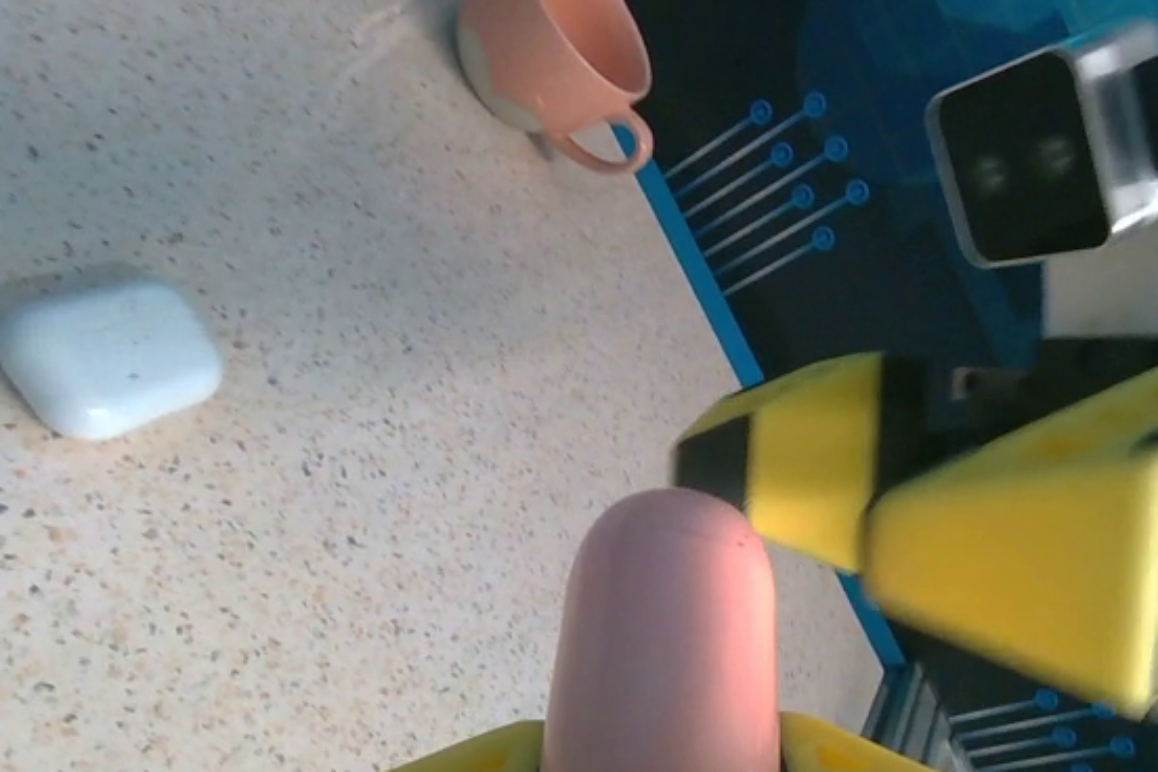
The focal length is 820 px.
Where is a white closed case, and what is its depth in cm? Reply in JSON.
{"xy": [108, 355], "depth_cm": 24.2}
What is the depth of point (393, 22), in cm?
45.4
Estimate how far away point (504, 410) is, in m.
0.41
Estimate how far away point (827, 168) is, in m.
0.63
